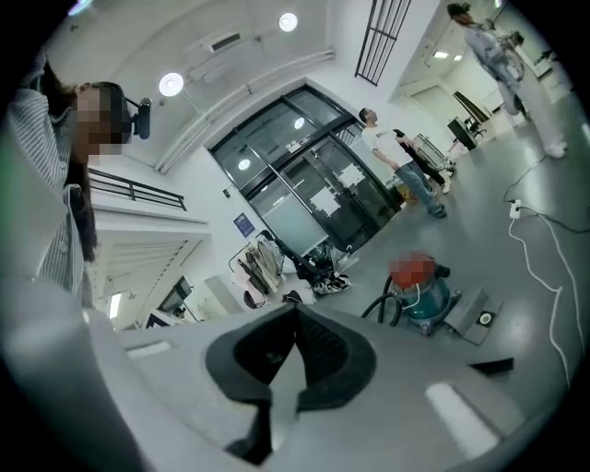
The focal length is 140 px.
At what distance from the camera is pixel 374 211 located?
9.499ft

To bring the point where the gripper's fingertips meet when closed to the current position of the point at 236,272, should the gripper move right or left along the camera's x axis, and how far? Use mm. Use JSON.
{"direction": "left", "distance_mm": 1129}

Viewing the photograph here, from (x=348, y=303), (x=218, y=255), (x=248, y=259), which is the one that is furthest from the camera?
(x=218, y=255)

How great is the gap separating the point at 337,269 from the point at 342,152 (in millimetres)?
2718

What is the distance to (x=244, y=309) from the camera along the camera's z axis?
2778mm

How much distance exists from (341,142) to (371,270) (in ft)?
9.767

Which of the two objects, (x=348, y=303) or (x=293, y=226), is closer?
(x=348, y=303)

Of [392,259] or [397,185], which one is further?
[397,185]

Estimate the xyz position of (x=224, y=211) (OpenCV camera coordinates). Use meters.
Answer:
(-1.587, -0.532, 2.873)

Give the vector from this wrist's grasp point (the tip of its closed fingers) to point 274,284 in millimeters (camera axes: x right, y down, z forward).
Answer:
(-363, 785, 2183)

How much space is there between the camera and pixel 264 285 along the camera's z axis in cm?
235.1

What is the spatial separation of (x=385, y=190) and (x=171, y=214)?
4.378 metres

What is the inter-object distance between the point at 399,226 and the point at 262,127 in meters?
4.137

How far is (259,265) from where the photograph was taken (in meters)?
2.377

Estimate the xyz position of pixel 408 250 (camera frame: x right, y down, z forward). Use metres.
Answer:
(1.402, 0.184, 1.447)

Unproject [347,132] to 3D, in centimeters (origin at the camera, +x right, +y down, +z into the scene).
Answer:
(136.7, -276.1, 309.8)

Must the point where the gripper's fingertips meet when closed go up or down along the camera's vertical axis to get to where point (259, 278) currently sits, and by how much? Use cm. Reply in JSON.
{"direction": "down", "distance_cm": 72.3}

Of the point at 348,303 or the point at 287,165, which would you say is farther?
the point at 287,165

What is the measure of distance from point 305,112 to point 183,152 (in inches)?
138.67

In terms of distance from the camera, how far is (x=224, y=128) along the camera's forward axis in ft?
9.822

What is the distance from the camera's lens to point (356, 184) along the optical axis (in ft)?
9.641

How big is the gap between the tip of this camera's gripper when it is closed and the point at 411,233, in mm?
2311

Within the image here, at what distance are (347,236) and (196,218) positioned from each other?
10.762 ft

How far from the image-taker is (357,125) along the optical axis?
3.058m

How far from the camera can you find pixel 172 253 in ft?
9.061

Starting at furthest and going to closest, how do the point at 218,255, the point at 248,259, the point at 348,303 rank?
the point at 218,255 > the point at 248,259 > the point at 348,303

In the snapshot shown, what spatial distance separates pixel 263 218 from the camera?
3124 mm
